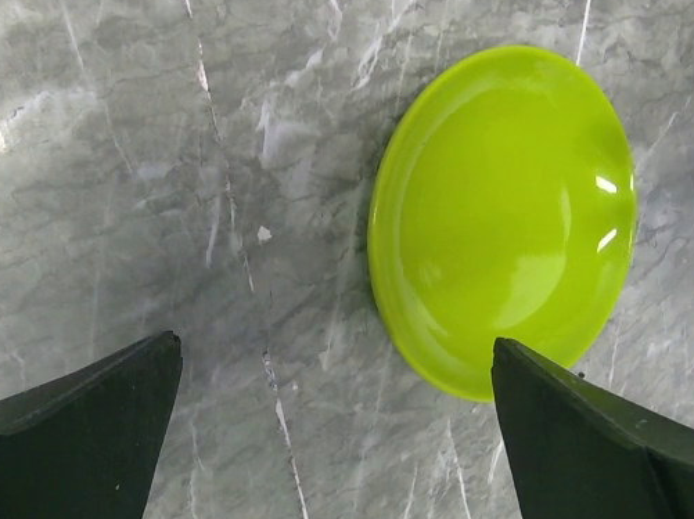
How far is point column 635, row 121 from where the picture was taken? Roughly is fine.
approx. 284 mm
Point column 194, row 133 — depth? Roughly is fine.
approx. 183 mm
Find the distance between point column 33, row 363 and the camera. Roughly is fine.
approx. 169 mm
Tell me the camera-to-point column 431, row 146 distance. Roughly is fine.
approx. 215 mm
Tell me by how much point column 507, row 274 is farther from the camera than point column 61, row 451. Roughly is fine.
approx. 158 mm
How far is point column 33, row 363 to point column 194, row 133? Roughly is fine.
approx. 89 mm
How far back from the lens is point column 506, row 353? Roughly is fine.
approx. 134 mm
